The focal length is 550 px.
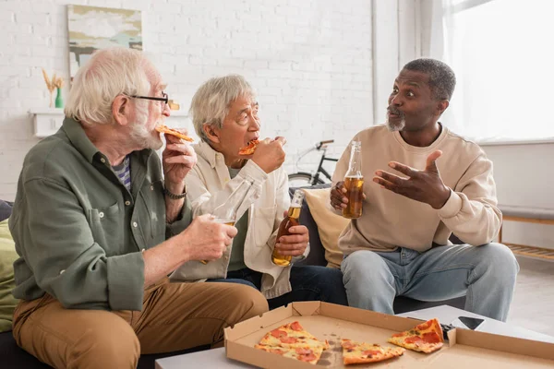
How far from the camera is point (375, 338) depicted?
1.34m

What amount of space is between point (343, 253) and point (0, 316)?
131cm

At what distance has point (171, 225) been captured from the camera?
176cm

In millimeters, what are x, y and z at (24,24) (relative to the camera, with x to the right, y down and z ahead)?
(-2374, -1506, 5203)

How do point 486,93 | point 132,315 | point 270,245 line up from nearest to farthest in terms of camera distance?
point 132,315, point 270,245, point 486,93

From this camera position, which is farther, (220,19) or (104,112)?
(220,19)

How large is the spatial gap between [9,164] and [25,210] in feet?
13.8

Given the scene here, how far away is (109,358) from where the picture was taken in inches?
47.8

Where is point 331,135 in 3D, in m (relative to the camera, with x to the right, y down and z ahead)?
(0.67, -0.60, 6.72)

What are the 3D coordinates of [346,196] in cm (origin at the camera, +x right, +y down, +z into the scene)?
(26, 4, 203)

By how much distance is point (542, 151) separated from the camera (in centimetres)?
507

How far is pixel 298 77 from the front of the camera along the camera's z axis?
256 inches

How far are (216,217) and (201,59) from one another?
467cm

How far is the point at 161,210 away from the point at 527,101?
15.3 ft

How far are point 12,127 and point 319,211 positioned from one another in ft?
12.5

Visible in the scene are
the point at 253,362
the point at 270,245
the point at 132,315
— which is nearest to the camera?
the point at 253,362

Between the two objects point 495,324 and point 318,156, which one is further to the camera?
point 318,156

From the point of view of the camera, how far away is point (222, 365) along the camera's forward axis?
47.8 inches

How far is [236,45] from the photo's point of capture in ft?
20.1

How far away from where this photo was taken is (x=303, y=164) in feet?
21.3

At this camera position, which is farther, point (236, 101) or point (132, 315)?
point (236, 101)

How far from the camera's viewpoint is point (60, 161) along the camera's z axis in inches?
55.5

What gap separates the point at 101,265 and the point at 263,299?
505 millimetres
